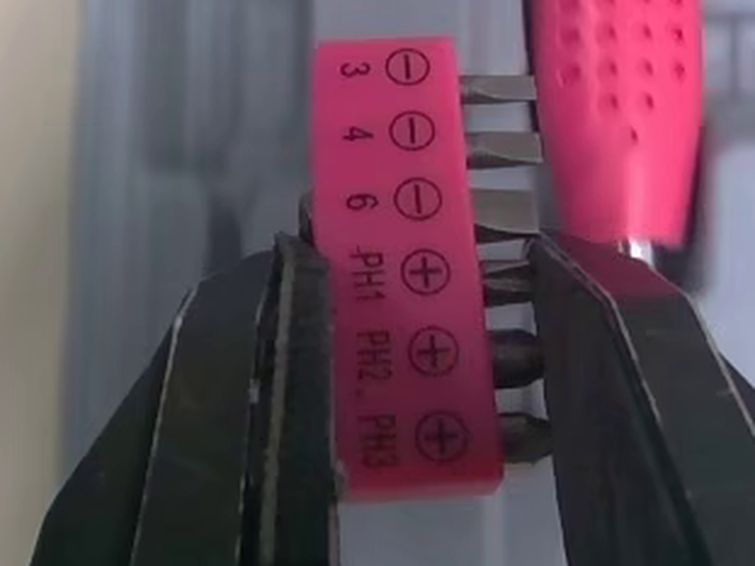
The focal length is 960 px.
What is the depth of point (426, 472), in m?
0.090
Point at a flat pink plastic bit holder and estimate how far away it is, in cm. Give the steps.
Pixel: (392, 139)
Edges: (374, 40), (426, 497)
Apparent span = sqrt((426 - 374)^2 + (497 - 40)^2) = 460 px
True span: about 4.7 cm
Distance from the camera = focal length * true span / apparent span = 960 * 4.7 / 460 = 9.8 cm
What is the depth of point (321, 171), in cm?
9.9
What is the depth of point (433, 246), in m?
0.096
